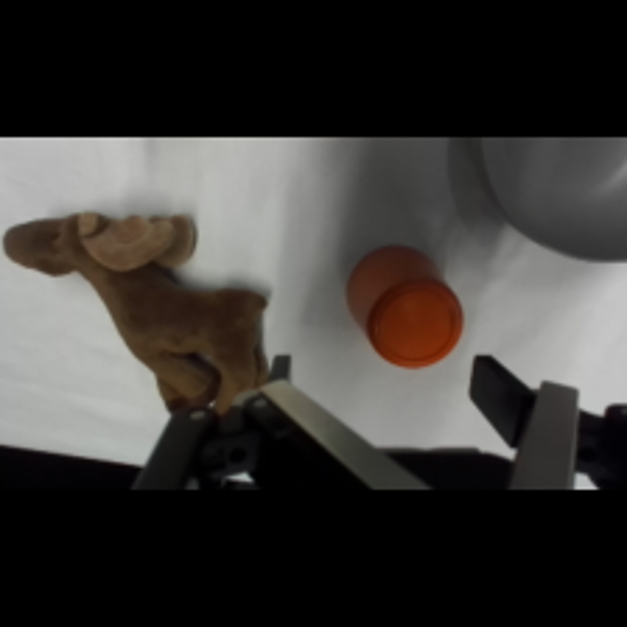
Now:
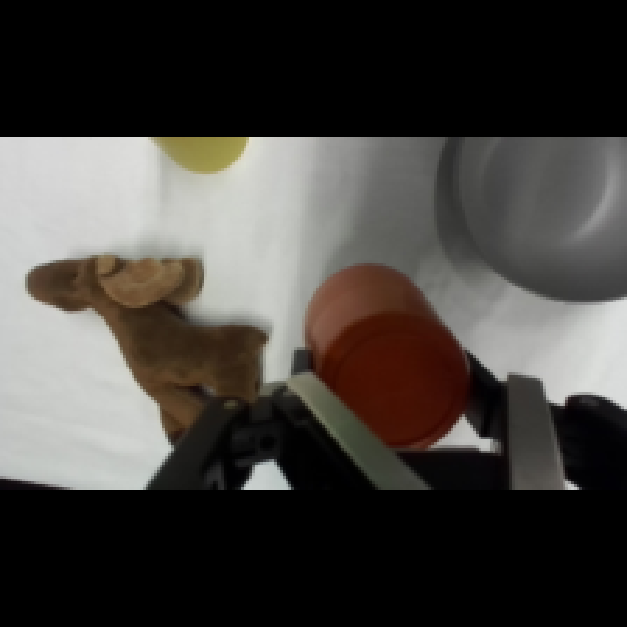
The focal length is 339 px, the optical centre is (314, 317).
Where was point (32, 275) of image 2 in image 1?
[9, 236]
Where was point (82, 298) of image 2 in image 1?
[65, 261]
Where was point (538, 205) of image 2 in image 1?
[565, 153]
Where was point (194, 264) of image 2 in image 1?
[186, 223]
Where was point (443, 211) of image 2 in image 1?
[458, 160]
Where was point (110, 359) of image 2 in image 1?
[103, 326]
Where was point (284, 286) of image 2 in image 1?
[283, 247]
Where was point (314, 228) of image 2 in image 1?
[315, 181]
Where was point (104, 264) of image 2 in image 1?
[87, 224]
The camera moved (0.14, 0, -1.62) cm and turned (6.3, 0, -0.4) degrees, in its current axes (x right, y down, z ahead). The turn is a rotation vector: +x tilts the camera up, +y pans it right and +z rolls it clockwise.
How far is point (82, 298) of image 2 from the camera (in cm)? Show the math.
In image 1: (65, 261)
Lens distortion: small
Without the rotation = (65, 261) rotated by (-6.3, 0, 0.4) degrees = (68, 297)
Shift in x = 68 − 82 = -14 px
Pixels from centre = 68 − 314 = -246 px
Depth = (focal length × move right − pixels from centre × move ahead) ÷ shift = (339 × 0.14 − (-246) × (-1.62)) ÷ (-14) = (47.46 − 398.52) ÷ (-14) = -351.06 ÷ (-14) = 25.1 cm
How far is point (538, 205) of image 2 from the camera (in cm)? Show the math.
In image 1: (565, 153)
Lens distortion: small
Without the rotation = (565, 153) rotated by (-6.3, 0, 0.4) degrees = (555, 198)
Shift in x = 555 − 538 = 17 px
Pixels from centre = 555 − 314 = 241 px
Depth = (focal length × move right − pixels from centre × move ahead) ÷ shift = (339 × 0.14 − 241 × (-1.62)) ÷ 17 = (47.46 − (-390.42)) ÷ 17 = 437.88 ÷ 17 = 25.8 cm
